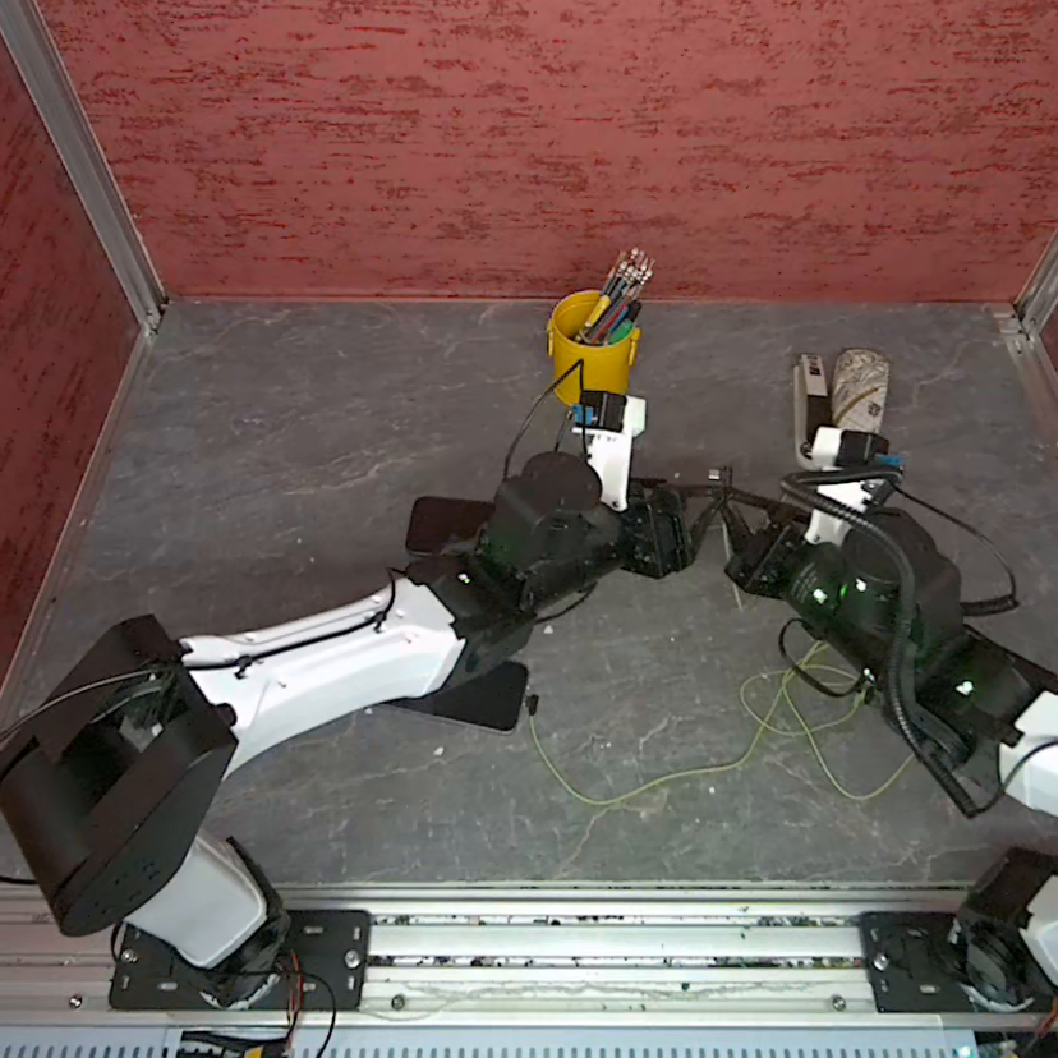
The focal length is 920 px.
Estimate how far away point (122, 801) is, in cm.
43.7
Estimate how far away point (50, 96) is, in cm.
99.9
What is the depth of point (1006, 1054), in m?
0.73
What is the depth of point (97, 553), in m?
1.02
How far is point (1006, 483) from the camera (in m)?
1.07
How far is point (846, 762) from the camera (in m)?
0.87
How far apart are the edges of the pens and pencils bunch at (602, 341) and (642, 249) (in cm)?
11.5
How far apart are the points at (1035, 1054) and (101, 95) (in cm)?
126.9
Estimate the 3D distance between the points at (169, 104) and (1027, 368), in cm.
111.1
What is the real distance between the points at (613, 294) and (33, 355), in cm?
63.3
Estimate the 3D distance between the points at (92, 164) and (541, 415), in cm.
60.1
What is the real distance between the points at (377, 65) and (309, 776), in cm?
72.0
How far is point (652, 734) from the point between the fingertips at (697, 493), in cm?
25.2
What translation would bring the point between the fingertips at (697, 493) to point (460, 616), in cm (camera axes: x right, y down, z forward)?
-18.5, 5.9, -19.3
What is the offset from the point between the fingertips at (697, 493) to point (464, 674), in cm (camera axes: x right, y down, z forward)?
-18.4, 10.2, -17.6
